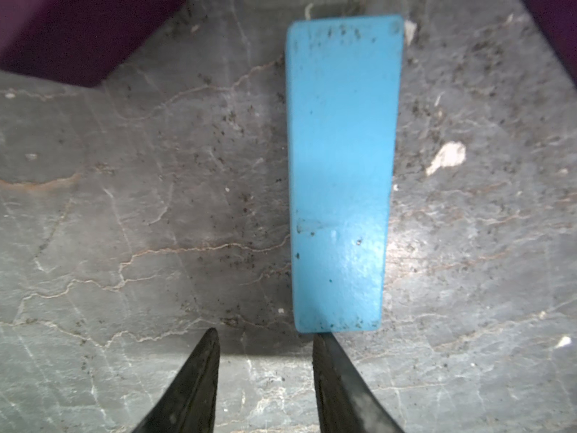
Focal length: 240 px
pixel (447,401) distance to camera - 11.6 centimeters.
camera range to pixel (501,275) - 9.8 centimeters.
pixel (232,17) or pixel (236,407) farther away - Pixel (236,407).
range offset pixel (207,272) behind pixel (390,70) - 2.9 centimeters.
